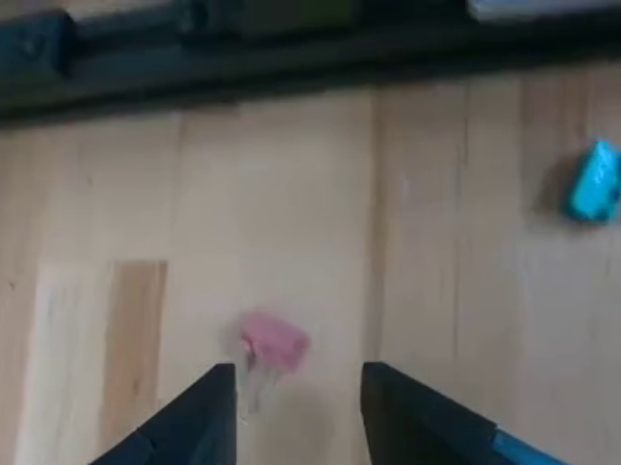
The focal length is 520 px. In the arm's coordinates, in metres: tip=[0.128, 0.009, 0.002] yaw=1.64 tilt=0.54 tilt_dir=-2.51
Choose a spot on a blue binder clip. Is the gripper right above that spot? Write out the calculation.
Blue binder clip: pixel (610, 182)
Spot straight below the gripper: (318, 380)
Offset right in the picture: about 0.064 m
Offset up in the picture: about 0.043 m
Picture right, in the arm's axes = (cos(yaw), sin(yaw)) = (cos(1.64), sin(1.64)) = (-0.069, 0.998)
Picture up, in the arm's axes = (-sin(yaw), cos(yaw)) = (-0.998, -0.069)
Move = offset right * picture right + offset up * picture up = 0.064 * (-0.069, 0.998) + 0.043 * (-0.998, -0.069) = (-0.047, 0.061) m
New position = tip + move = (0.128, 0.009) + (-0.047, 0.061) = (0.081, 0.070) m
Distance to move = sqrt((-0.047)^2 + 0.061^2) = 0.077 m
Lined up (within 0.02 m)? 0.077 >= 0.02, so no
